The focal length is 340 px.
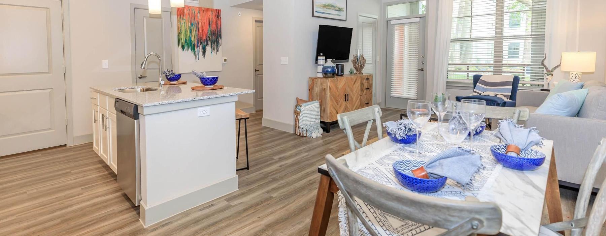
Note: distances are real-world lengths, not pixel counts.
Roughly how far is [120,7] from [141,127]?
130 inches

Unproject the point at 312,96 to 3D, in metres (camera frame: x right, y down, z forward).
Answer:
(0.15, -0.34, 5.41)

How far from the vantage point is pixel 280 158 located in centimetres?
398

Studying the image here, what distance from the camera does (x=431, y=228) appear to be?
110cm

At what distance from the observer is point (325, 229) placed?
1.40 metres

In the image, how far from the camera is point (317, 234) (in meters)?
1.38

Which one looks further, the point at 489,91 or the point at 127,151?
the point at 489,91

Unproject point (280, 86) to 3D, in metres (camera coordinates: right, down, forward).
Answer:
(-0.35, -0.50, 5.44)

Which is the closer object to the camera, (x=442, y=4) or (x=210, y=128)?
(x=210, y=128)

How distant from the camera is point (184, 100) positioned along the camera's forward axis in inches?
99.6

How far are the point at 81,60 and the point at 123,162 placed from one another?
2.62 m

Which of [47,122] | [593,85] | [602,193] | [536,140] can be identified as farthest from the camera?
[47,122]

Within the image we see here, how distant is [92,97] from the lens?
371cm

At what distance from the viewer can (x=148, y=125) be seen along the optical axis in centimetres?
238

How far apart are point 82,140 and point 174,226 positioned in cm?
318

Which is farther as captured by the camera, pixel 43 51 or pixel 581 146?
pixel 43 51

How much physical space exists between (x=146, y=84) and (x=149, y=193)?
219 cm

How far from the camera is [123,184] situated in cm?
283

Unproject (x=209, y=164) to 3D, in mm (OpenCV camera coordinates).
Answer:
(-768, 380, 2797)

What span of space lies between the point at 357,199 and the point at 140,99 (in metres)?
1.91

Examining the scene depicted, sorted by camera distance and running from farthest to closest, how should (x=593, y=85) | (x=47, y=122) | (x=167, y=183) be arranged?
(x=47, y=122), (x=593, y=85), (x=167, y=183)

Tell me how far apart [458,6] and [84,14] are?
6138 mm

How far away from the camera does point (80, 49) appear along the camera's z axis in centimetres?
455
